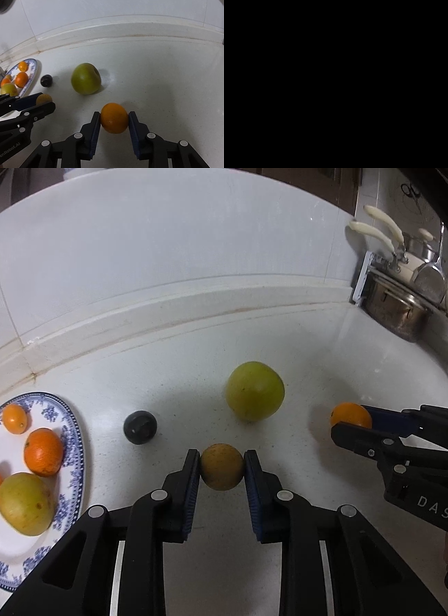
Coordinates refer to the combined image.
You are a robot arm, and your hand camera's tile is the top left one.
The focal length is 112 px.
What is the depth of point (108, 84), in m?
0.196
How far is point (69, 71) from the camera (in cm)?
23.3
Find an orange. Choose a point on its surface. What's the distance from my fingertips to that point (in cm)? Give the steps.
Where the fingertips would meet: at (114, 115), depth ≈ 12.9 cm
Orange: at (114, 118), depth ≈ 10.5 cm
Forward = object depth − fingertip depth = 10.5 − 12.9 = -2.4 cm
Right of the fingertips ≈ 0.0 cm
Down from the fingertips ≈ -0.4 cm
Total distance = √(forward² + right² + down²) = √((-2.4)² + 0.0² + (-0.4)²) = 2.4 cm
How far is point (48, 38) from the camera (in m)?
0.300
